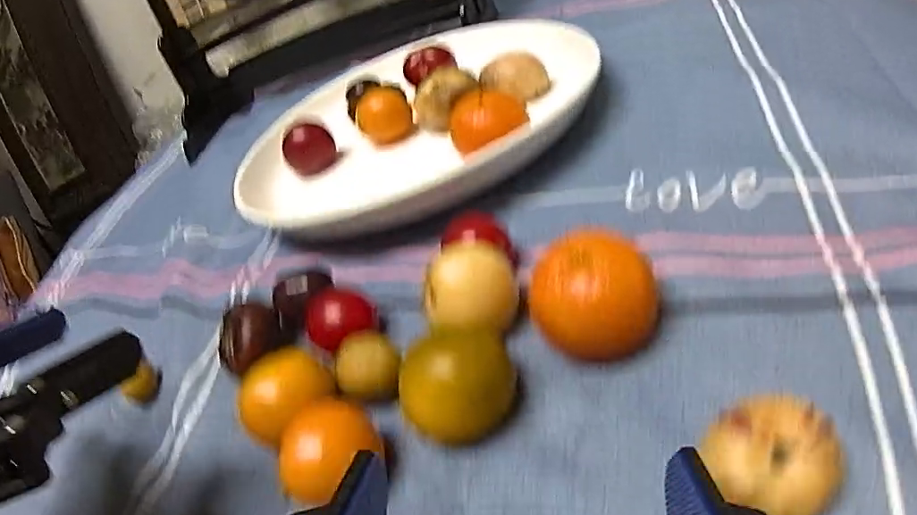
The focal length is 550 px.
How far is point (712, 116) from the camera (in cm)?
27.0
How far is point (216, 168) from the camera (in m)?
0.445
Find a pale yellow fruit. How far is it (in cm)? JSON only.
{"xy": [469, 291], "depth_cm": 19.5}
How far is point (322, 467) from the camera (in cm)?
16.3
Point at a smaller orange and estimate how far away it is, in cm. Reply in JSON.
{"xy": [324, 436], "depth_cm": 16.7}
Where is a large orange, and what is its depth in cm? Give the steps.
Location: (593, 295)
Opposite edges: (527, 294), (659, 294)
Size in the image = 659 - 527 = 132 px
Real size ~ 4.4 cm
Depth = focal length * real size / size in the image = 550 * 4.4 / 132 = 18.3 cm
